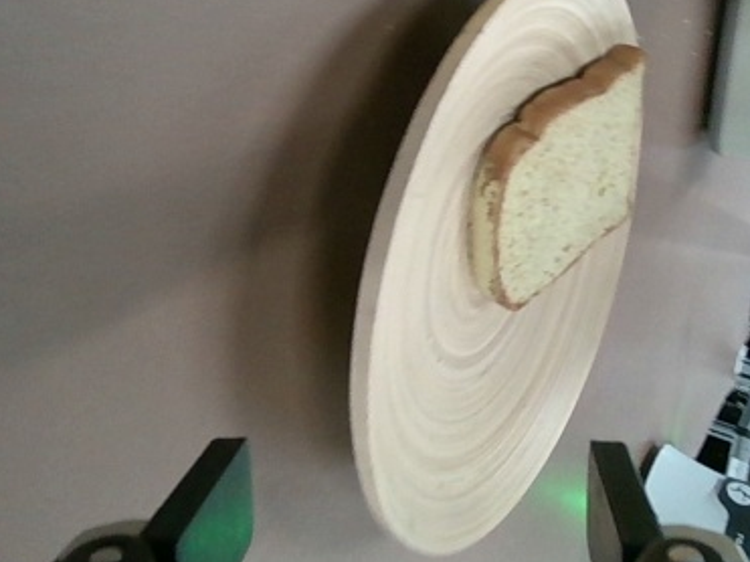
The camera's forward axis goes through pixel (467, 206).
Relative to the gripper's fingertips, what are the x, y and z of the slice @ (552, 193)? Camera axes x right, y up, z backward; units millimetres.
55, 69, -246

